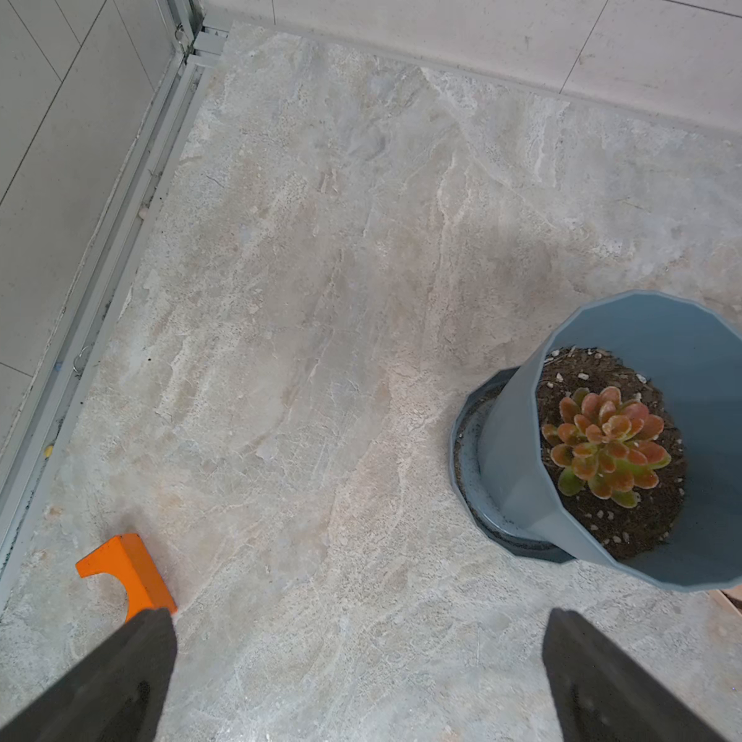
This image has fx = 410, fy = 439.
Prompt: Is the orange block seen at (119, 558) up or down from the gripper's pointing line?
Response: Down

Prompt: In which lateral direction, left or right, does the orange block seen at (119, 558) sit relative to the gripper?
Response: Left

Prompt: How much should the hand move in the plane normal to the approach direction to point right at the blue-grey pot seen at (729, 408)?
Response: Right 20.9 cm; down 2.6 cm

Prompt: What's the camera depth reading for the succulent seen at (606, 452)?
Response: 23.1 cm

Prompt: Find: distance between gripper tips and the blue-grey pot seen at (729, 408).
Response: 25.4 cm

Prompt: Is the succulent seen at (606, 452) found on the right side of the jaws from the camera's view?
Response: Yes

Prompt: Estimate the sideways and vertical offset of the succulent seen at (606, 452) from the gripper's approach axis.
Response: Right 13.7 cm; down 4.5 cm

